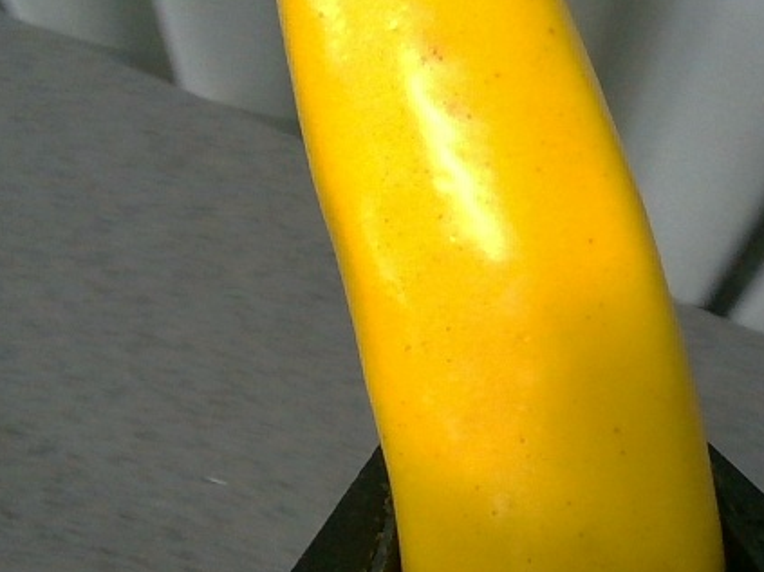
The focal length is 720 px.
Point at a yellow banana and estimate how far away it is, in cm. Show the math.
Location: (474, 244)
Endpoints: (351, 308), (656, 250)
Apparent size = √((656 − 351)² + (308 − 250)²) = 310 px
True size ≈ 3.3 cm
Depth = focal length × true size / apparent size = 720 × 3.3 / 310 = 7.7 cm
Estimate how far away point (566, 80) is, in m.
0.076
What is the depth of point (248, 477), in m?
0.313
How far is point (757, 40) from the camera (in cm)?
27.3
